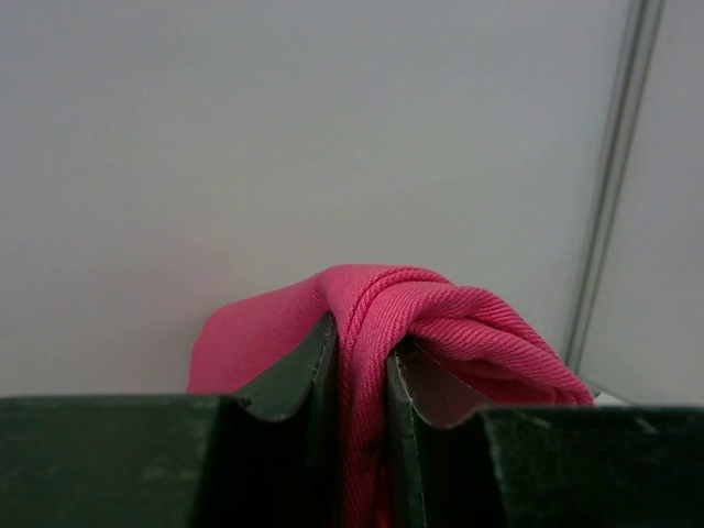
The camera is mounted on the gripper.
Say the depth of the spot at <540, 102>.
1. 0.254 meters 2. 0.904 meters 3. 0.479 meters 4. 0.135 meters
3. 0.479 meters
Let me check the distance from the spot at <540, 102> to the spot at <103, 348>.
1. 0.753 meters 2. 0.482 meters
2. 0.482 meters
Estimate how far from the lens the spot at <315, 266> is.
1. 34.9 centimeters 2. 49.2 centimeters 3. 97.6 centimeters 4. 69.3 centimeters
1. 34.9 centimeters
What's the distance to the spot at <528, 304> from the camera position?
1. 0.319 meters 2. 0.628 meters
2. 0.628 meters
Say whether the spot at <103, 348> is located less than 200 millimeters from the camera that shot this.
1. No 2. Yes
1. No
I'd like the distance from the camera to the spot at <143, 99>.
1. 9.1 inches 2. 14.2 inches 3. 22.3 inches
1. 9.1 inches
